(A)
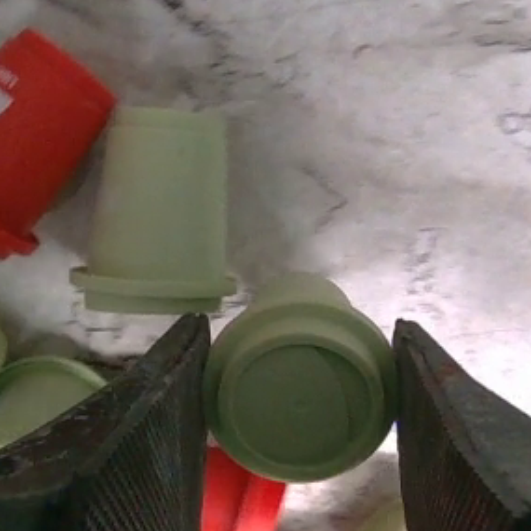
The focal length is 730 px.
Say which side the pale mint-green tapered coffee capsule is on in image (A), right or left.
Left
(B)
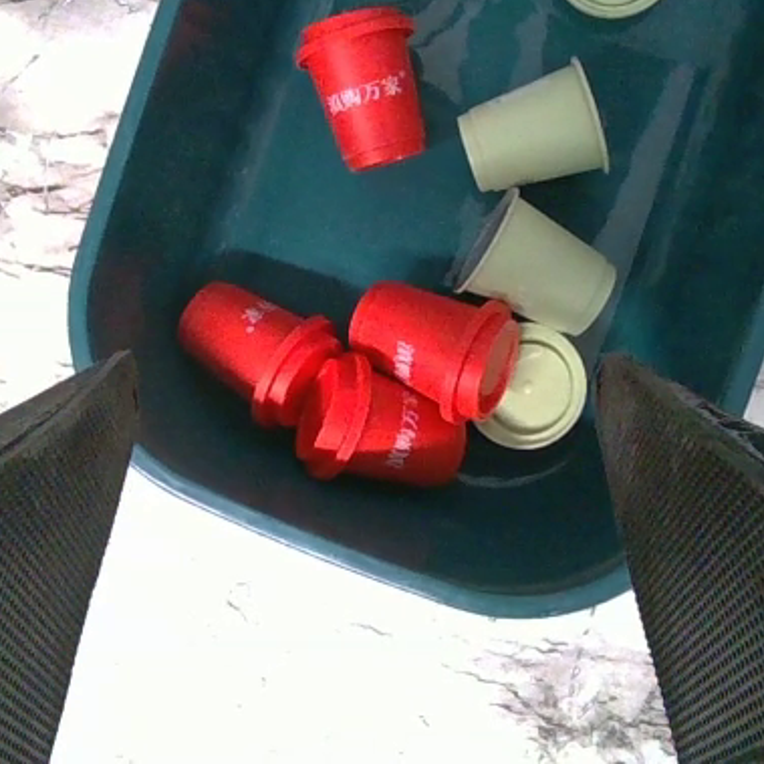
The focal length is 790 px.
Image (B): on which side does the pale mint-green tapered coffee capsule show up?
Right
